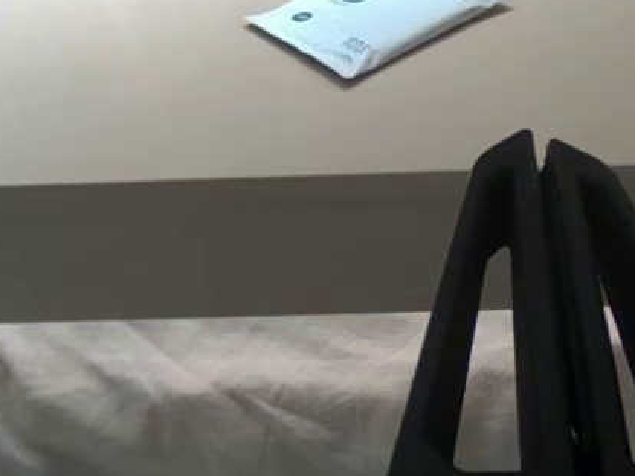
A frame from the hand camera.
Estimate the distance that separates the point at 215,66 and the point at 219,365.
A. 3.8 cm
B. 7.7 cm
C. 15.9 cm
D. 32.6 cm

D. 32.6 cm

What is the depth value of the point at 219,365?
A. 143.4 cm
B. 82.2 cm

B. 82.2 cm

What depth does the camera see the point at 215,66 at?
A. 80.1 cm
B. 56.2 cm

B. 56.2 cm

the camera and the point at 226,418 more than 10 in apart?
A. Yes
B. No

A. Yes

